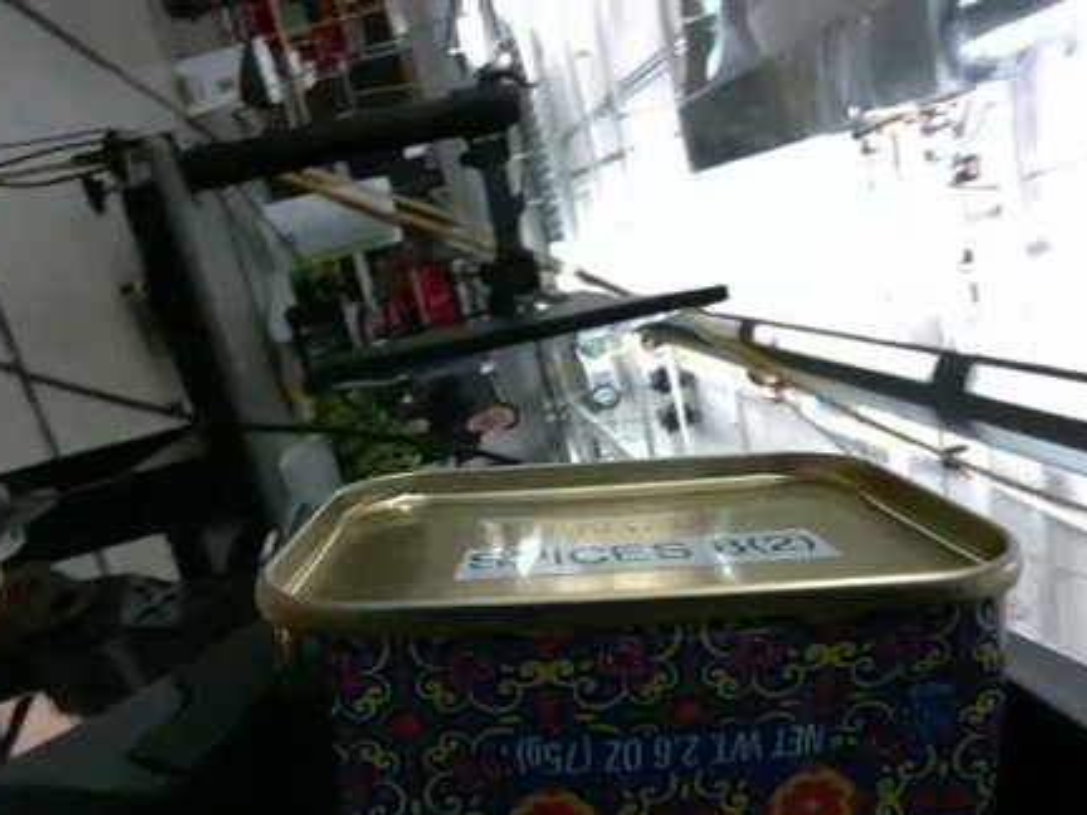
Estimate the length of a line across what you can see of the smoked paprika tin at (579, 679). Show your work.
Actual size ≈ 6.0 cm
Endpoints: (291, 682), (1000, 676)
Size in pixels = √((1000 - 291)² + (682 - 676)²) = 709 px
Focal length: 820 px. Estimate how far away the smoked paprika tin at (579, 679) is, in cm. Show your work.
Distance = focal length × actual size / size in pixels = 820 × 6.0 / 709 = 6.9 cm
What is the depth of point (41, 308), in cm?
255.7
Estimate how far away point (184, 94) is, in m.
5.064
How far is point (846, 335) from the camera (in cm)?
245.6
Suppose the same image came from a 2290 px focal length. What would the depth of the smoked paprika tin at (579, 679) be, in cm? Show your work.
Distance = focal length × actual size / size in pixels = 2290 × 6.0 / 709 = 19.4 cm
